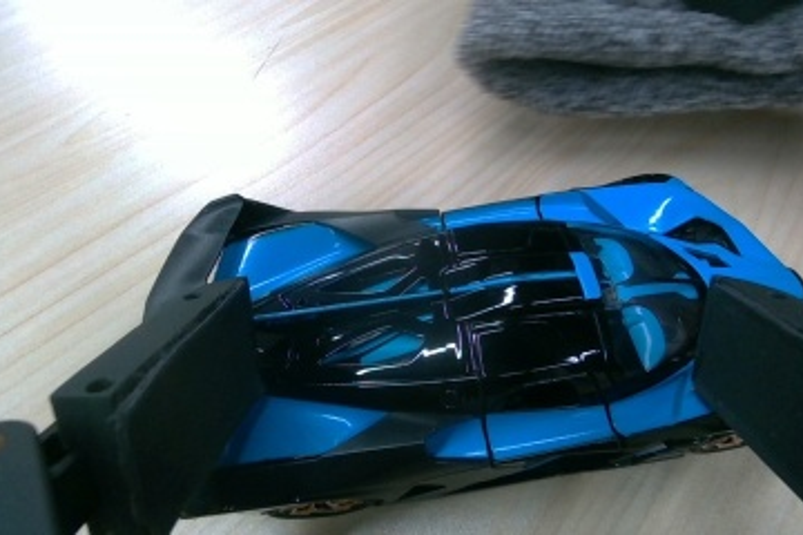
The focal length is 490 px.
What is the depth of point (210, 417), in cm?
7.0
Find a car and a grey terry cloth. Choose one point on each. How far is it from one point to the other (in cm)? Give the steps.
Car: pixel (476, 333), depth ~ 9.9 cm
Grey terry cloth: pixel (572, 56), depth ~ 14.2 cm
Offset across the image ~ 8.3 cm
Depth offset = 14.2 - 9.9 = 4.3 cm
Distance = sqrt(offset across the image**2 + depth offset**2) = sqrt(8.3**2 + 4.3**2) = 9.3 cm
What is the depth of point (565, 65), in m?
0.152
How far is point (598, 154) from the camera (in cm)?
16.9
